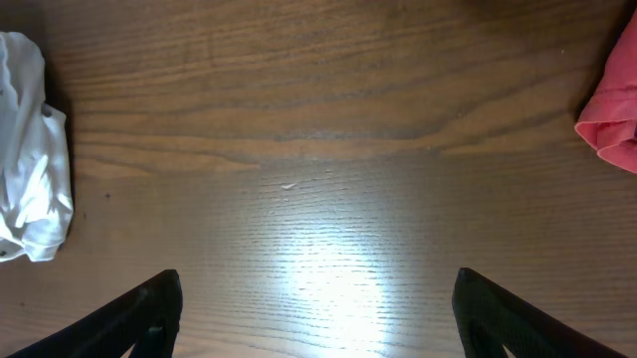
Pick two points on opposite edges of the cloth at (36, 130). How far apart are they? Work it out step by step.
Real size ≈ 20.6 cm
Opposite edges: (36, 46), (36, 261)
Apparent size = 261 - 46 = 215 px
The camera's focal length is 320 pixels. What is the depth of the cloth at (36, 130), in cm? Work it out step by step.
Distance from the camera = focal length · real size / apparent size = 320 · 20.6 / 215 = 30.7 cm
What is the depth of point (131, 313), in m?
0.07
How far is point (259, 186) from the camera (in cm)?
26.7
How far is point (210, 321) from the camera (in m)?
0.31
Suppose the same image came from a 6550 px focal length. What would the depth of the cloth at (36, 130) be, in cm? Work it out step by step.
Distance from the camera = focal length · real size / apparent size = 6550 · 20.6 / 215 = 627.6 cm
